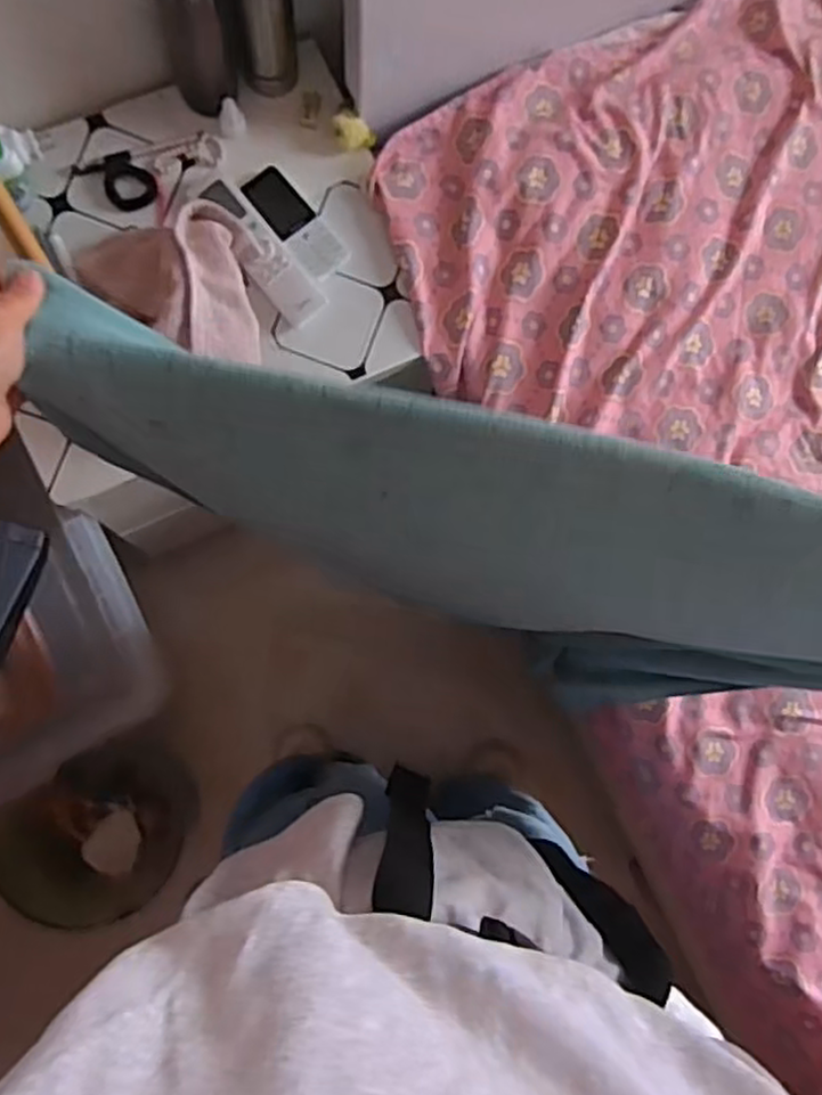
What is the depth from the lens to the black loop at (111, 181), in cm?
86.3
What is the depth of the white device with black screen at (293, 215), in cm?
87.8
